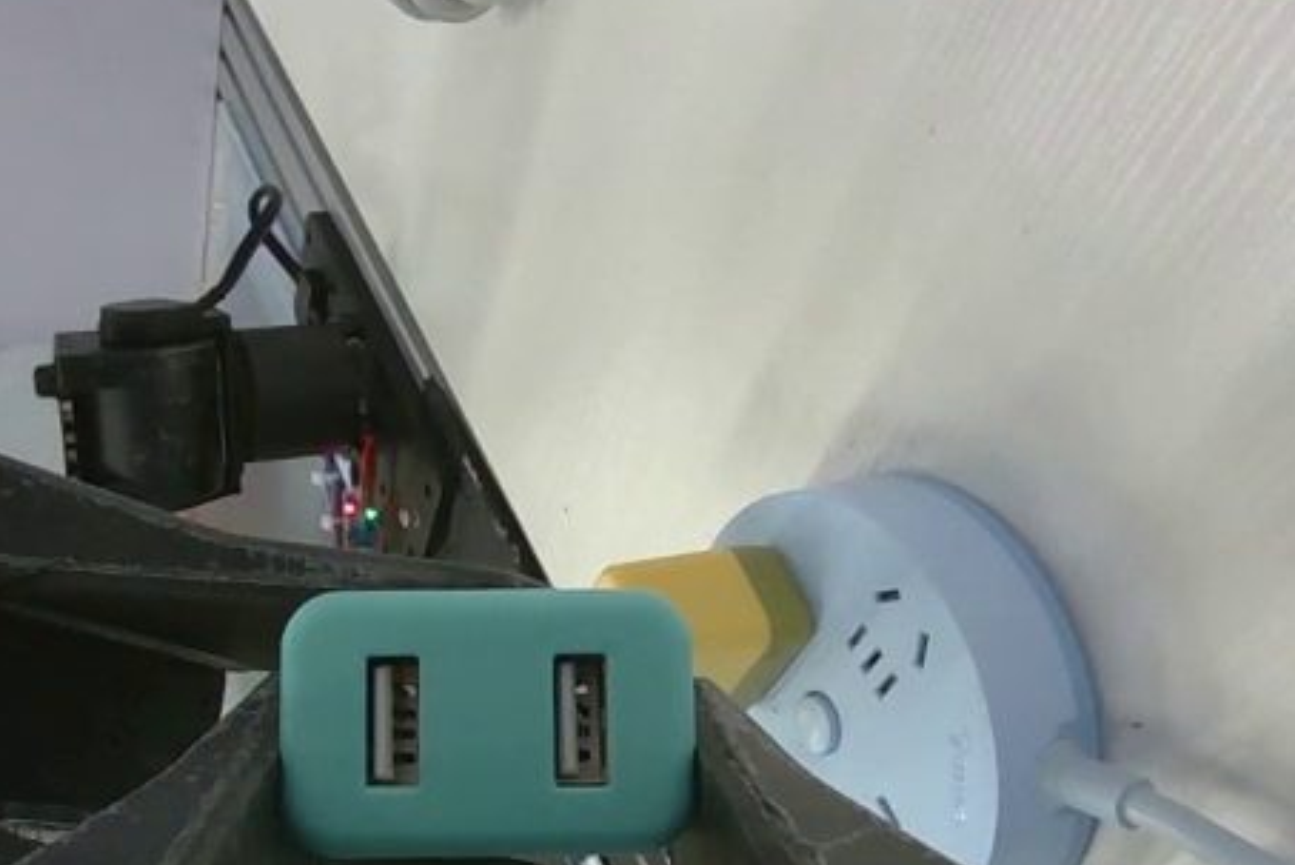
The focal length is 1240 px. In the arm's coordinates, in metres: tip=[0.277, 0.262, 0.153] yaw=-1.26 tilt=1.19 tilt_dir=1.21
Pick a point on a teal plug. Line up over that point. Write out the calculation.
Teal plug: at (489, 709)
Where the gripper would land: (1247, 550)
Offset right in the picture ≈ 0.028 m (measured in the arm's xy plane; from this camera angle, the point appears left of the landing spot)
Offset up in the picture ≈ 0.011 m (measured in the arm's xy plane; from this camera angle, the point appears below the landing spot)
Picture right, in the arm's axes = (cos(yaw), sin(yaw)) = (cos(-1.26), sin(-1.26)) = (0.306, -0.952)
Picture up, in the arm's axes = (-sin(yaw), cos(yaw)) = (0.952, 0.306)
Move = offset right * picture right + offset up * picture up = 0.028 * (0.306, -0.952) + 0.011 * (0.952, 0.306) = (0.019, -0.023) m
Target = tip + move = (0.277, 0.262) + (0.019, -0.023) = (0.296, 0.239) m
Length of the move = sqrt(0.019^2 + (-0.023)^2) = 0.030 m
Already lined up (within 0.02 m)? 0.030 >= 0.02, so no
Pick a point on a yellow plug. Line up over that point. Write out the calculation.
Yellow plug: at (734, 595)
Where the gripper would land: (1247, 550)
Offset right in the picture ≈ -0.084 m
Offset up in the picture ≈ -0.025 m
Picture right, in the arm's axes = (cos(yaw), sin(yaw)) = (cos(-1.26), sin(-1.26)) = (0.306, -0.952)
Picture up, in the arm's axes = (-sin(yaw), cos(yaw)) = (0.952, 0.306)
Move = offset right * picture right + offset up * picture up = -0.084 * (0.306, -0.952) + (-0.025) * (0.952, 0.306) = (-0.050, 0.072) m
Target = tip + move = (0.277, 0.262) + (-0.050, 0.072) = (0.227, 0.334) m
Length of the move = sqrt((-0.050)^2 + 0.072^2) = 0.088 m
Already lined up (within 0.02 m)? 0.088 >= 0.02, so no
